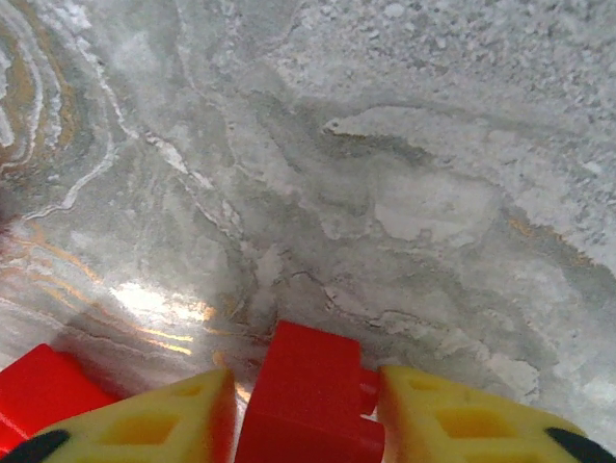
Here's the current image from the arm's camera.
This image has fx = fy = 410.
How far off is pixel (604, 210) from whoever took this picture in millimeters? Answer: approx. 80 millimeters
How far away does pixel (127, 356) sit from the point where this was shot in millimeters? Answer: approx. 102 millimeters
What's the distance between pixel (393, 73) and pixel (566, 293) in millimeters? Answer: approx. 58 millimeters
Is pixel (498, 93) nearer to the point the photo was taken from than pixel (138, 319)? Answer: yes
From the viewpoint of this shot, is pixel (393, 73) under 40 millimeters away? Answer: no
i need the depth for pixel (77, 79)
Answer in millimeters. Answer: approx. 85 millimeters
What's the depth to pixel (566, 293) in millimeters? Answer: approx. 85 millimeters
